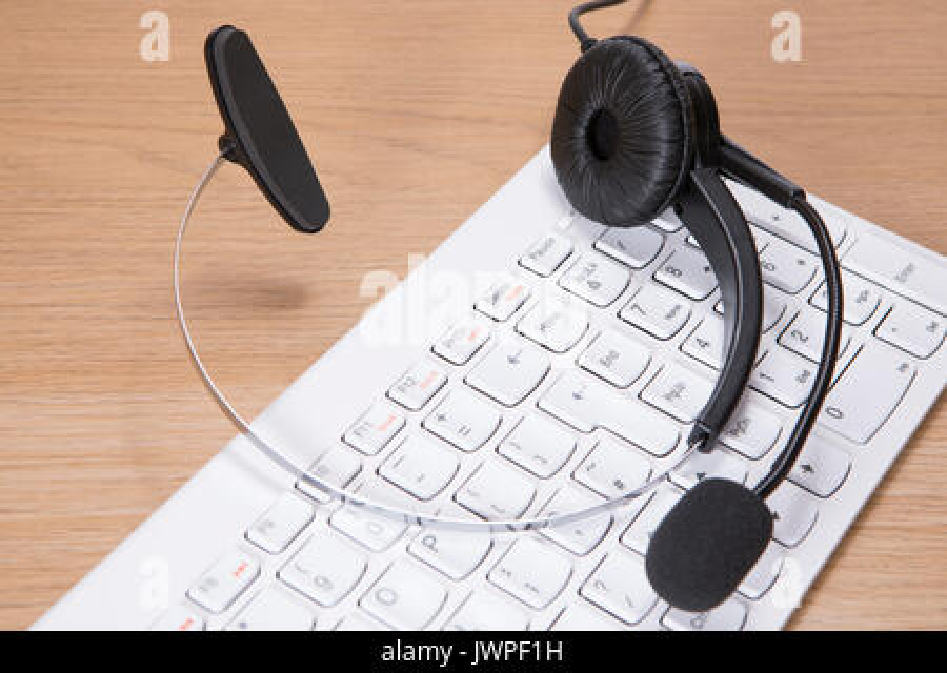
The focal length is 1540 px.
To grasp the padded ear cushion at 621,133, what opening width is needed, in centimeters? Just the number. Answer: 4.5
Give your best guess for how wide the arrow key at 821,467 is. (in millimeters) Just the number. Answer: 13
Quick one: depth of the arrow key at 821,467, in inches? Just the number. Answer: 13.6
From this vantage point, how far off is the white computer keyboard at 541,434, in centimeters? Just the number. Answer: 34.7
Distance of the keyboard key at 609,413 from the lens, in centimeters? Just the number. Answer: 35.1
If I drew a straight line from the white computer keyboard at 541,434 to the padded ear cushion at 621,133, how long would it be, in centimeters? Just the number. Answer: 7.7
